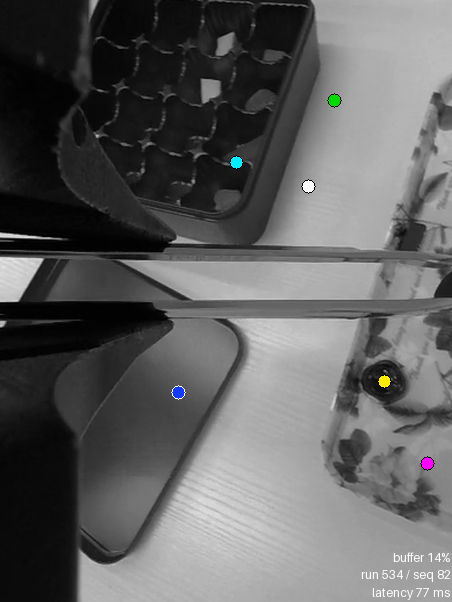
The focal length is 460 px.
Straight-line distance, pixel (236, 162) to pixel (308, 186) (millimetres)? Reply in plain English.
Around 57 mm.
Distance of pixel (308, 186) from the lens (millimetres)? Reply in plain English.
About 339 mm from the camera.
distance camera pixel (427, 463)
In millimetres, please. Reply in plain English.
Maybe 274 mm.
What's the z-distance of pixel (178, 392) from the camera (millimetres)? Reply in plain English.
The camera is 325 mm from pixel (178, 392).
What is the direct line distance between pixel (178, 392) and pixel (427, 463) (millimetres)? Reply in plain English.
My estimate is 165 mm.
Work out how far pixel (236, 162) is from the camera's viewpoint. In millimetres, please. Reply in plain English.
330 mm from the camera.
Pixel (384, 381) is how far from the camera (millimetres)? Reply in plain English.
Maybe 278 mm.
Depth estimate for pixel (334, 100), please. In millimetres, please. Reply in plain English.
Looks like 351 mm.
